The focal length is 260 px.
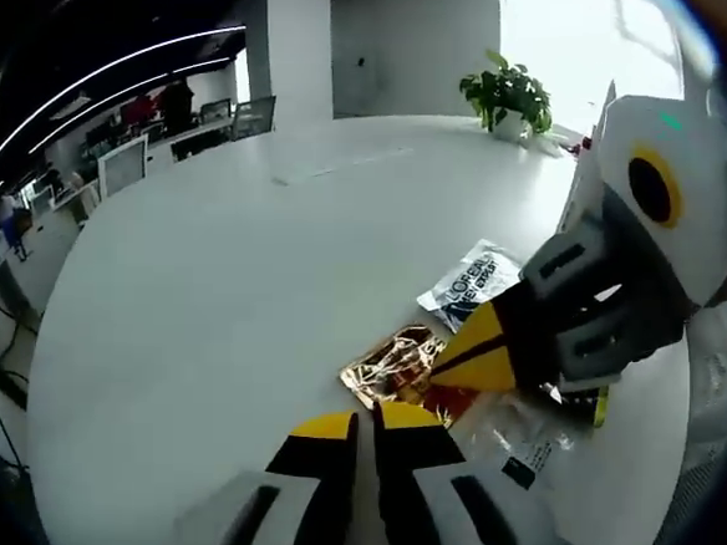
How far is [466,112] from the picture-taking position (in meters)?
2.10

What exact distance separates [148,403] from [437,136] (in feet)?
2.66

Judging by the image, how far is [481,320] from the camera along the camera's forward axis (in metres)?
0.12

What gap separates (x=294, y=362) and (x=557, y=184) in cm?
57.8

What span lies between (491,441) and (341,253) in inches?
7.12

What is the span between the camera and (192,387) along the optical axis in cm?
12.5

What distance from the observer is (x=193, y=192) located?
1.258 ft

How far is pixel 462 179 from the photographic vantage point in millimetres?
374

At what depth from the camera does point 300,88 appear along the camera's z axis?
7.426 ft

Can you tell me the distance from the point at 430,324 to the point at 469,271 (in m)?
0.07

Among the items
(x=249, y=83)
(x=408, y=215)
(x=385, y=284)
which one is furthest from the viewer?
(x=249, y=83)

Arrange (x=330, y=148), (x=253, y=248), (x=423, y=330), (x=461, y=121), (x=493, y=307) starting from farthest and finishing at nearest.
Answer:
(x=461, y=121)
(x=330, y=148)
(x=253, y=248)
(x=423, y=330)
(x=493, y=307)

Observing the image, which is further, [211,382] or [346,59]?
[346,59]

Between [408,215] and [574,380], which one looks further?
[408,215]

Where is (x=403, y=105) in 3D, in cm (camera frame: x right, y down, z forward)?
(46.5, -190.6, 253.6)

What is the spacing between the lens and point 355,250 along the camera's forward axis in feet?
0.75

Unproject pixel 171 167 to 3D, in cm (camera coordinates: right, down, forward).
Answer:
(-59.4, -33.5, 60.9)

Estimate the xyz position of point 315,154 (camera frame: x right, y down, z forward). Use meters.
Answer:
(-0.095, -0.237, 0.487)

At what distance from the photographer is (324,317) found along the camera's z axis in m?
0.17

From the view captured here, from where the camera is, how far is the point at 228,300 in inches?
7.22

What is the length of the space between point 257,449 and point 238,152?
695 mm

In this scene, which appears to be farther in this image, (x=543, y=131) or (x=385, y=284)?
(x=543, y=131)

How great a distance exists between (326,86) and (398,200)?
294.8cm
